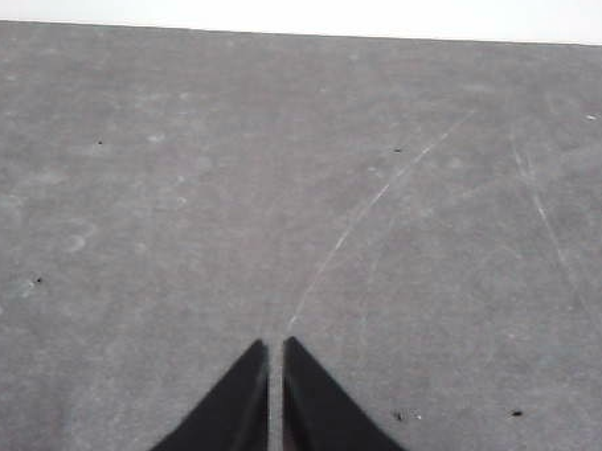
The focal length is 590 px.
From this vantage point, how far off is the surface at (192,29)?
Depth: 67.5 cm.
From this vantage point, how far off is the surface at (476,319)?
Depth: 31.5 cm.
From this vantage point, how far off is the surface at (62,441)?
Depth: 23.3 cm.
